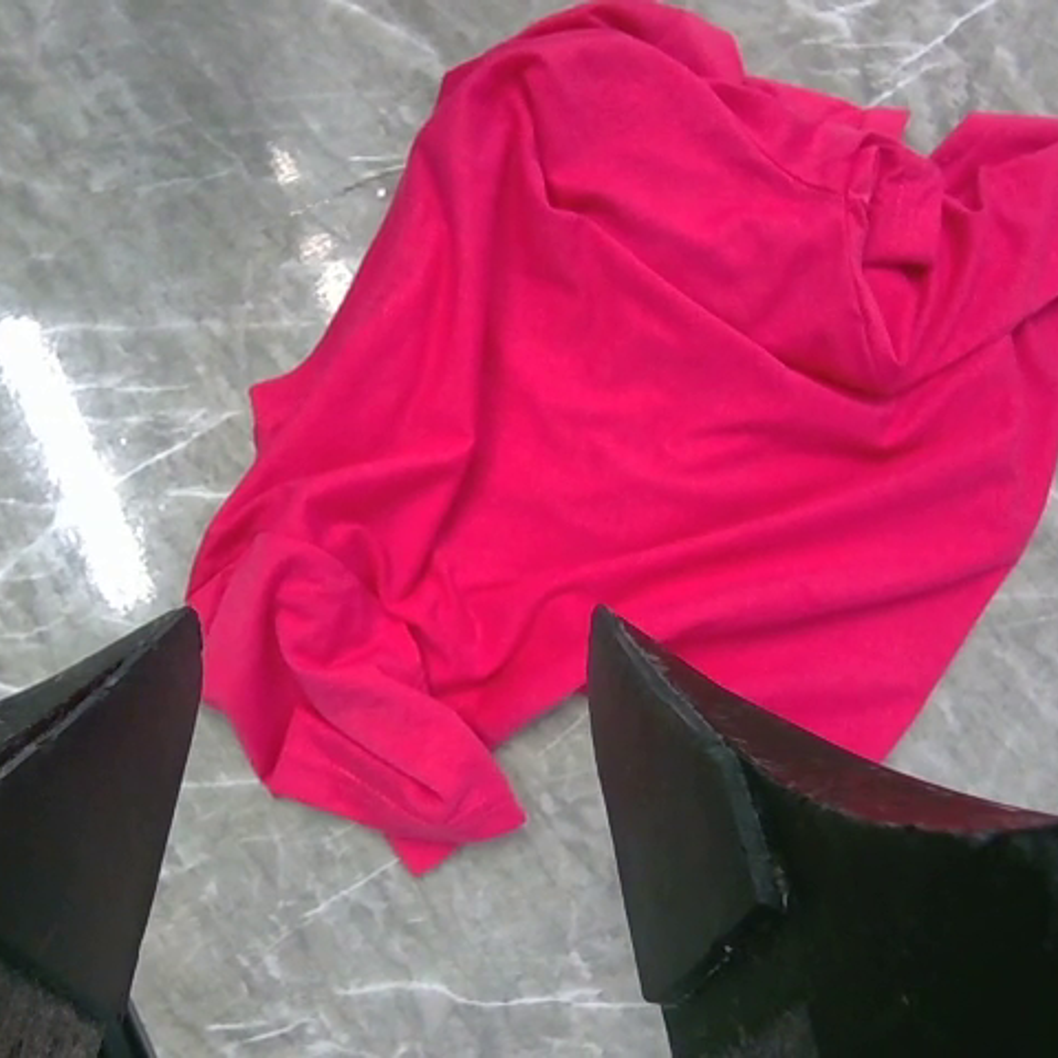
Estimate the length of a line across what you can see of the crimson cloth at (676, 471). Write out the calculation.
Physical size ≈ 33.1 cm
Edge pixels: (306, 362), (1007, 569)
Size in pixels = √((1007 - 306)² + (569 - 362)²) = 731 px
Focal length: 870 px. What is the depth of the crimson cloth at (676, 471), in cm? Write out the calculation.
Depth = focal length · physical size / size in pixels = 870 · 33.1 / 731 = 39.4 cm
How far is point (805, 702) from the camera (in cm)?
37.6
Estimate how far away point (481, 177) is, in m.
0.377
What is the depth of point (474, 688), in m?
0.376
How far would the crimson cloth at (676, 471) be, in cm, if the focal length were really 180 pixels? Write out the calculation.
Depth = focal length · physical size / size in pixels = 180 · 33.1 / 731 = 8.2 cm
